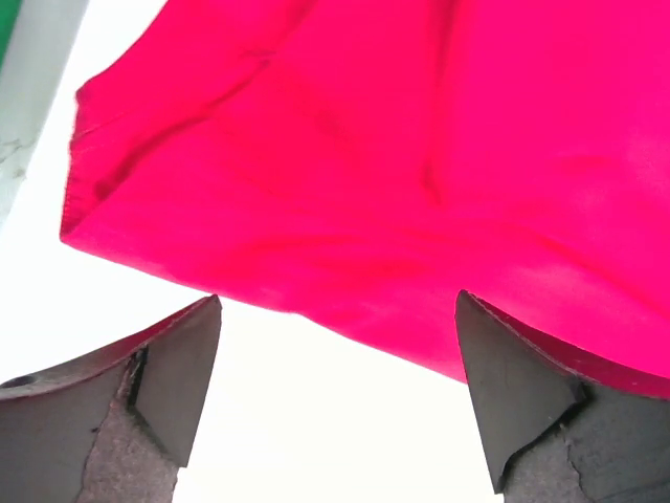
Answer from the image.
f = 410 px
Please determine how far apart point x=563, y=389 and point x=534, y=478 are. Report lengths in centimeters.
2.7 cm.
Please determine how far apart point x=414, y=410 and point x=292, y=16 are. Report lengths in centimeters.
24.6 cm.
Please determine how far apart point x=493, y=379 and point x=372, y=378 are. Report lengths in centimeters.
16.0 cm.
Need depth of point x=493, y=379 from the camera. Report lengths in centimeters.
11.3 cm.
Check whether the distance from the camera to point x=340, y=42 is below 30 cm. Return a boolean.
True
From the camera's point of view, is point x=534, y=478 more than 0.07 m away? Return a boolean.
True
